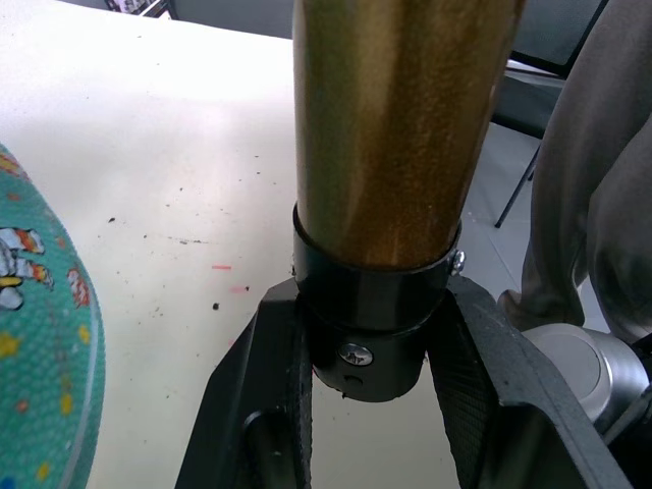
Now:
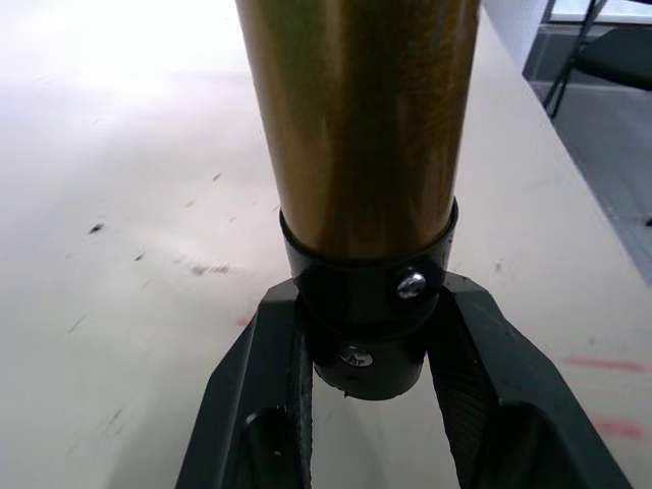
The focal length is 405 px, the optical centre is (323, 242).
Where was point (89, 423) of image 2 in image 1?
[148, 301]
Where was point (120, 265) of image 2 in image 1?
[140, 230]
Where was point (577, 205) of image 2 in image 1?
hidden
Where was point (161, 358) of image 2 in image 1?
[178, 273]
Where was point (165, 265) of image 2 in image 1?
[167, 230]
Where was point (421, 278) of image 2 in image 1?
on the gripper
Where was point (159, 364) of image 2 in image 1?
[178, 276]
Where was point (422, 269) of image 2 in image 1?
on the gripper
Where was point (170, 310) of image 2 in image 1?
[177, 252]
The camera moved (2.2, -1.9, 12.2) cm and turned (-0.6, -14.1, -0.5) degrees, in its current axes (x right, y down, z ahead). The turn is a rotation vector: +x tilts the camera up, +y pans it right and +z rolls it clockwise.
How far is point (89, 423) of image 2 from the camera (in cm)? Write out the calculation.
Match in image 1: (148, 301)
Lens distortion: small
With the camera's turn undone = (148, 301) rotated by (0.6, 14.1, 0.5) degrees = (257, 292)
Parallax in x = 257 - 89 = 168 px
Pixels from centre = 257 - 323 = -66 px
Depth = (focal length * move right - pixels from centre * move ahead) / parallax = (405 * 2.2 - (-66) * 12.2) / 168 = (891 - (-805.2)) / 168 = 1696.2 / 168 = 10.1 cm
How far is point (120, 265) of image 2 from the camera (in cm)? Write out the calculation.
Match in image 1: (140, 230)
Lens distortion: small
With the camera's turn undone = (140, 230) rotated by (0.6, 14.1, 0.5) degrees = (250, 226)
Parallax in x = 250 - 120 = 130 px
Pixels from centre = 250 - 323 = -73 px
Depth = (focal length * move right - pixels from centre * move ahead) / parallax = (405 * 2.2 - (-73) * 12.2) / 130 = (891 - (-890.6)) / 130 = 1781.6 / 130 = 13.7 cm
